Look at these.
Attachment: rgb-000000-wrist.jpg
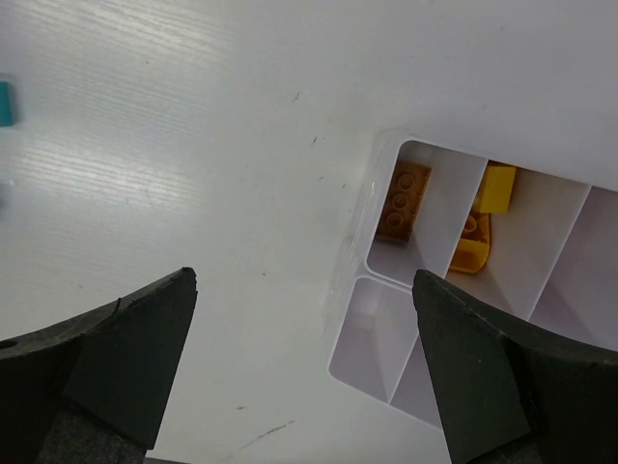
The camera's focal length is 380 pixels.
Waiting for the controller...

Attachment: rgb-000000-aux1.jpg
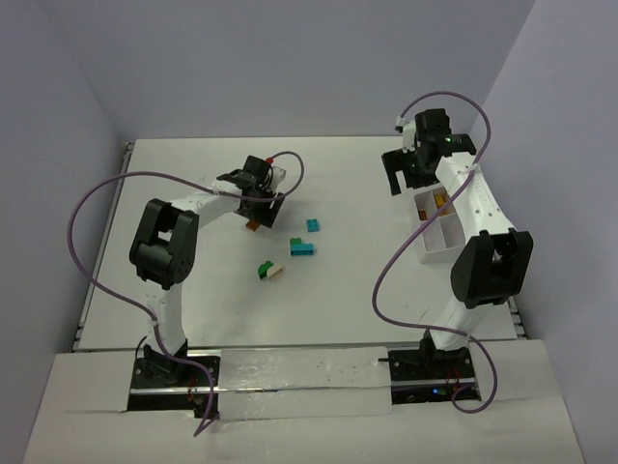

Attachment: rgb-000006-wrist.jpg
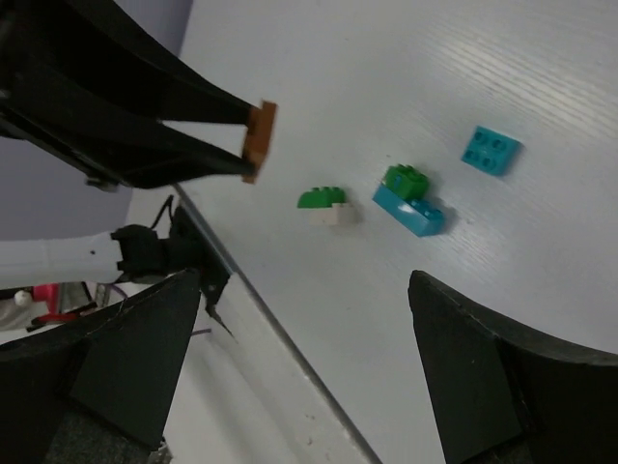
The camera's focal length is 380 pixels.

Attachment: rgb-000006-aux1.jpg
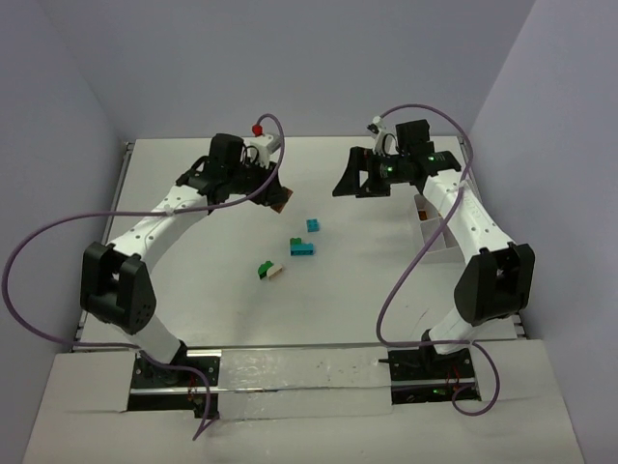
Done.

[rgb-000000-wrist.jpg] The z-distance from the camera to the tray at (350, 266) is 28.9 centimetres.
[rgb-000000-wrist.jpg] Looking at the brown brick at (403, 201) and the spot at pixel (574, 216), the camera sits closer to the spot at pixel (574, 216).
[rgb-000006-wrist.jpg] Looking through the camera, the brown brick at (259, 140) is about 21.1 centimetres away.
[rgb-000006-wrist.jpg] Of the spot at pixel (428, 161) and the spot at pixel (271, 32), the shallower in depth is the spot at pixel (428, 161).
